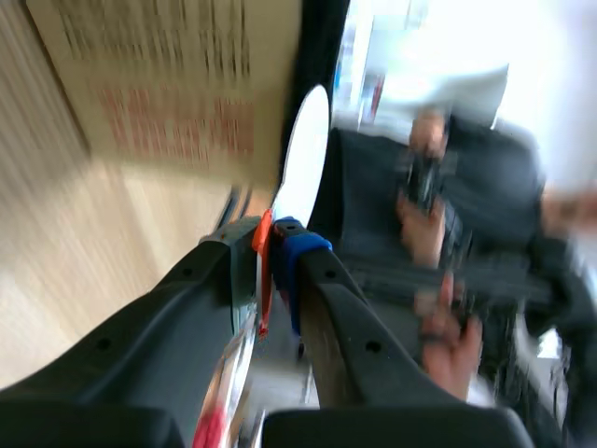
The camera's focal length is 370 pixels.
**Question:** What is the distance between the camera and point (151,319)? (Unit: centimeters) Return JSON.
**Answer:** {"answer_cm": 7}

**Question:** How far back from the lens is point (170,133)? (Unit: centimeters) Return JSON.
**Answer:** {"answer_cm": 16}

**Question:** Which is the closer of the two, point (185,116) or point (340,243)? Return JSON.
**Answer:** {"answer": "point (185,116)"}

**Question:** what's the real distance point (185,116) to point (423,65)
(Unit: centimeters) Return JSON.
**Answer:** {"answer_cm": 260}

**Question:** Find the distance between point (423,65) and the camera. (Unit: centimeters) Return JSON.
**Answer:** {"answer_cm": 241}

